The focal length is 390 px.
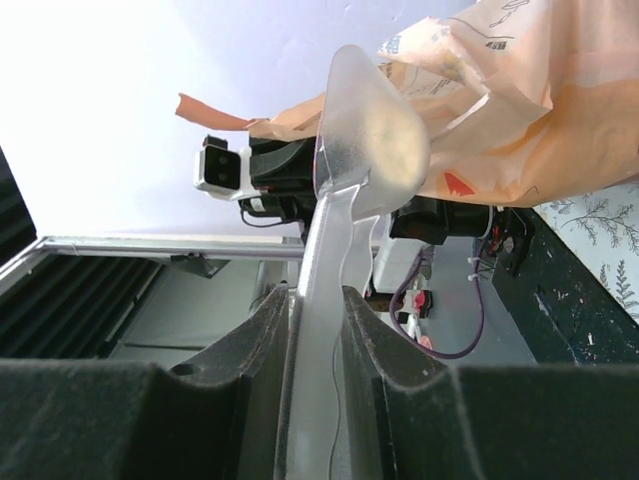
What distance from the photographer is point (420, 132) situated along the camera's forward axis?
18.4 centimetres

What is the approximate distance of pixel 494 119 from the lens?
205 mm

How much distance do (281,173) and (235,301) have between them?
3.436m

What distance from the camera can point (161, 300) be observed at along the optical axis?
3.752 metres

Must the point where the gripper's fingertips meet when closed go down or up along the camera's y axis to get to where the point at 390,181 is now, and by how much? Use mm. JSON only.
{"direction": "up", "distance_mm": 47}

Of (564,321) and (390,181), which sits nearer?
(390,181)

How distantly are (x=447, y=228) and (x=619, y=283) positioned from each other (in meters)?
0.219

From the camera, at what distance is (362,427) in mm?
79

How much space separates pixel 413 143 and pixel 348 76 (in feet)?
0.142

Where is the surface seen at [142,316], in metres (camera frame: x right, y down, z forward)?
(-1.650, 0.669, 3.626)

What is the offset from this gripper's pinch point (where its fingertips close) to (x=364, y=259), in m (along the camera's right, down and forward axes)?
(0.019, -0.013, 0.009)

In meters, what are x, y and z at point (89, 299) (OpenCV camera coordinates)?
(-1.919, 0.458, 3.238)

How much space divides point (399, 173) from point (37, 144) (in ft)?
3.097

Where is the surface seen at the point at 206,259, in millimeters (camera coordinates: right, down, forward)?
(-270, 36, 930)

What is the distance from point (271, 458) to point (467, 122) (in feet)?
0.614

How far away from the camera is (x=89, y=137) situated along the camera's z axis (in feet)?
2.698

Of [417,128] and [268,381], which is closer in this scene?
[268,381]

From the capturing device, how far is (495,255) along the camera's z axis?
510mm

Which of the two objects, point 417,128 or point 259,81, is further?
point 259,81

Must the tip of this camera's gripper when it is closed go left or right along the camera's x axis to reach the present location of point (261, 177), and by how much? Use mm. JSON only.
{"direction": "left", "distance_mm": 55}

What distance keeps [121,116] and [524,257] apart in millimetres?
779

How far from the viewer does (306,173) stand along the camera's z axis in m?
0.371

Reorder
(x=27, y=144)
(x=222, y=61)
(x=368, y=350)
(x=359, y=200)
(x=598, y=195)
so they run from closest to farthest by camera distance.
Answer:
(x=368, y=350) → (x=359, y=200) → (x=598, y=195) → (x=222, y=61) → (x=27, y=144)

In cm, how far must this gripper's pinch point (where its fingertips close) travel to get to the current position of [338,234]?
2.6

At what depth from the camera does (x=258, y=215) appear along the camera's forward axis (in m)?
0.500

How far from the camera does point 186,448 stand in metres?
0.047

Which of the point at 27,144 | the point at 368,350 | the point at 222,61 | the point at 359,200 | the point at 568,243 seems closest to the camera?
the point at 368,350
